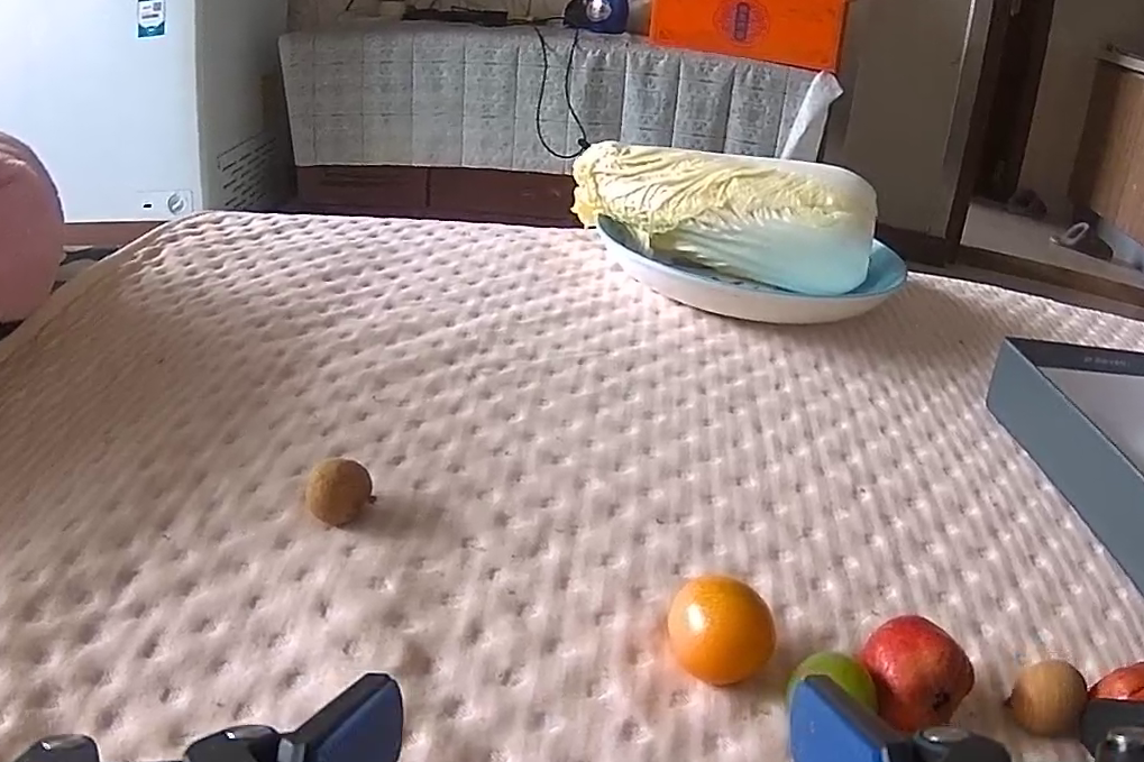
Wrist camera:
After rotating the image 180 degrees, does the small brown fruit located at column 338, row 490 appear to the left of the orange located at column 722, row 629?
no
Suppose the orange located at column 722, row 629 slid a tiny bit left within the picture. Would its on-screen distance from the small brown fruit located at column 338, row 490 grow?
no
